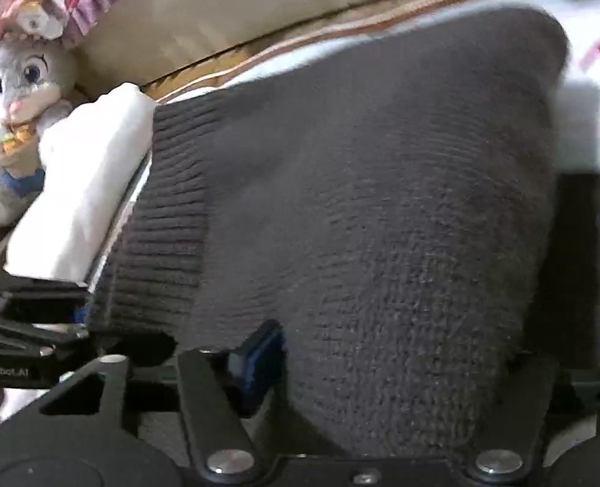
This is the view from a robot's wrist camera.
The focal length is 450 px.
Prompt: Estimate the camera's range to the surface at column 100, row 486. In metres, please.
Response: ~0.053 metres

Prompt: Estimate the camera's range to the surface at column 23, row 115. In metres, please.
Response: ~0.710 metres

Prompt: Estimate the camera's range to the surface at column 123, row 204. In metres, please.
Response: ~0.527 metres

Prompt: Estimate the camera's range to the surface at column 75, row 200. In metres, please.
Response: ~0.508 metres

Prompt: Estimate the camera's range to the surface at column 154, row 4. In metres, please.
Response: ~0.521 metres

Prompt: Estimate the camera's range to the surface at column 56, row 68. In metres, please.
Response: ~0.727 metres

